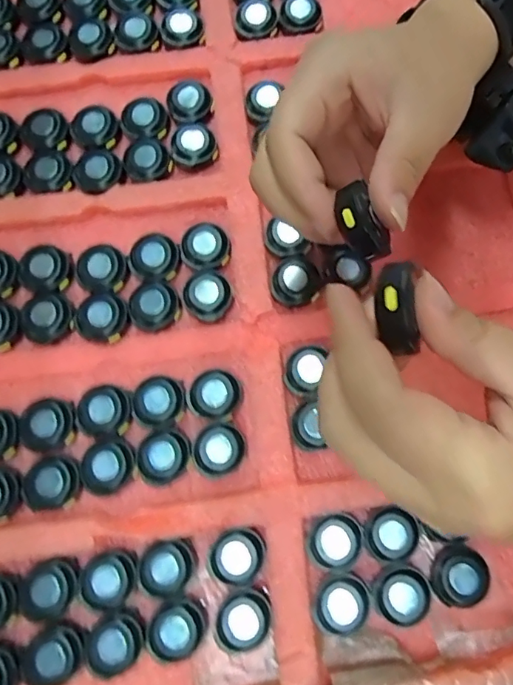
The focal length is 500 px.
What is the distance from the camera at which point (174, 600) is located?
0.889 feet

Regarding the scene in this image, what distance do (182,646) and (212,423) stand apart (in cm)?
11.2

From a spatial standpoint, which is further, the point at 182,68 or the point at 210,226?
the point at 182,68

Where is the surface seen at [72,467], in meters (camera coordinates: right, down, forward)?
(-0.098, 0.069, 0.292)

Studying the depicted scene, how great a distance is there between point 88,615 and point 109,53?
35.0 cm

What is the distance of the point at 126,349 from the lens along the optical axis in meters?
0.310

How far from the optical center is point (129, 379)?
31.3 centimetres

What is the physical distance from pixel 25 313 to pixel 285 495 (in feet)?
0.612

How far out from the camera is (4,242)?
339 mm

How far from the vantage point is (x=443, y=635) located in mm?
252

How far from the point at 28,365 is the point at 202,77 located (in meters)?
0.217

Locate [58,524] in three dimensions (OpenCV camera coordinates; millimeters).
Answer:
(-104, 98, 288)

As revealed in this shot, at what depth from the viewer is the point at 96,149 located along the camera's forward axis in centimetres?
33.4

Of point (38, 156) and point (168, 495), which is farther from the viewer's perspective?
point (38, 156)

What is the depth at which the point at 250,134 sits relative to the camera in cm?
32.7

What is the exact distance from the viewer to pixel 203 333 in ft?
1.006

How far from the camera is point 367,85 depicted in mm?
193

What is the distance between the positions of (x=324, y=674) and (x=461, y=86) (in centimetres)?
28.7

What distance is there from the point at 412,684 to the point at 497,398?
0.173 meters

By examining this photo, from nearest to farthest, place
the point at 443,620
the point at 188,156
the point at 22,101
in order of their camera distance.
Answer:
the point at 443,620
the point at 188,156
the point at 22,101

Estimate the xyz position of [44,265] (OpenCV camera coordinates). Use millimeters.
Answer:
(-123, -46, 318)

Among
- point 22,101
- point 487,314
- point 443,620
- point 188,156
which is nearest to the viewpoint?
point 443,620

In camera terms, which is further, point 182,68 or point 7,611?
point 182,68
